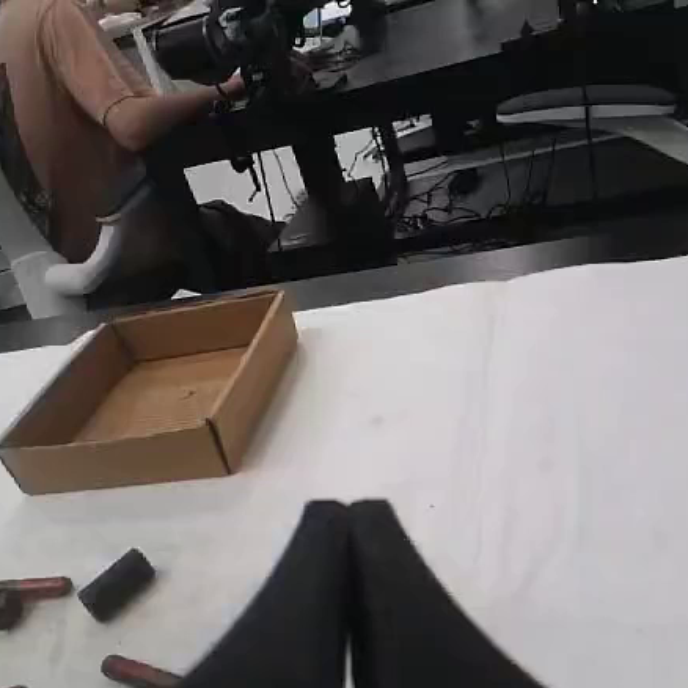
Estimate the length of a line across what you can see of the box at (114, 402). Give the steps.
Actual size ≈ 16.5 cm
Endpoints: (20, 417), (278, 378)
Size in the image = √((278 - 20)² + (417 - 378)²) = 261 px
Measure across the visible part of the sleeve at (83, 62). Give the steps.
Actual size ≈ 11.8 cm
Endpoints: (61, 81), (111, 40)
Size in the image = √((111 - 61)² + (81 - 40)²) = 65 px
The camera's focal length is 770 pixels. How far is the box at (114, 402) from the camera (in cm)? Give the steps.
Distance = focal length × actual size / size in the image = 770 × 16.5 / 261 = 48.7 cm
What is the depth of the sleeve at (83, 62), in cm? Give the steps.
Distance = focal length × actual size / size in the image = 770 × 11.8 / 65 = 139.8 cm
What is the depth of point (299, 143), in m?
1.378
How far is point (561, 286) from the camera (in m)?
0.510
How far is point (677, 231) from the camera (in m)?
0.530
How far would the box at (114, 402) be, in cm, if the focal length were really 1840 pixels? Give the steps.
Distance = focal length × actual size / size in the image = 1840 × 16.5 / 261 = 116.3 cm
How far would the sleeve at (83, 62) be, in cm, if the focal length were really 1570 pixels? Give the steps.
Distance = focal length × actual size / size in the image = 1570 × 11.8 / 65 = 285.0 cm
